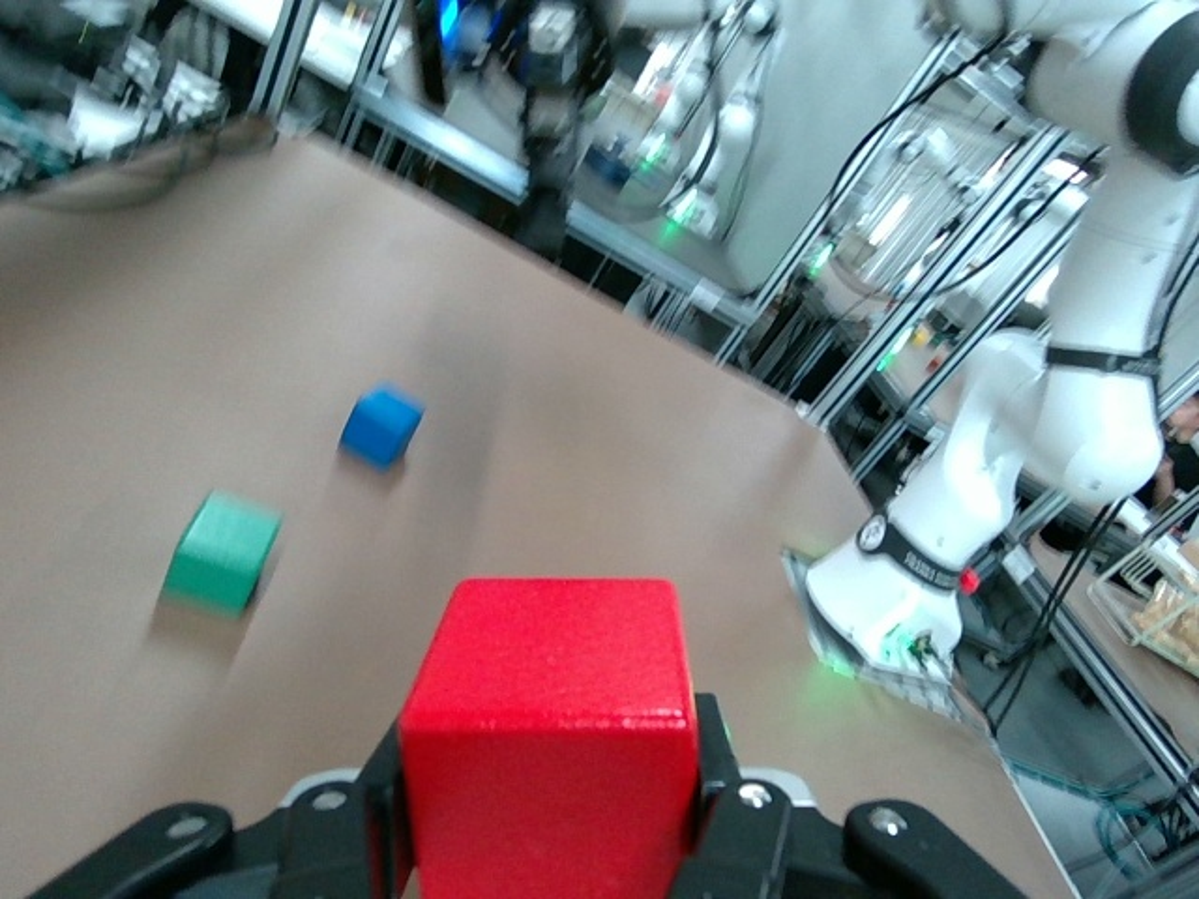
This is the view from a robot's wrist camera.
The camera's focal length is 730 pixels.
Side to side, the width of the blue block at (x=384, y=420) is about 5.6 cm.
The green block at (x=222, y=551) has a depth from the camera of 45.4 cm.
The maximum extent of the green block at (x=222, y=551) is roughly 7.0 cm.
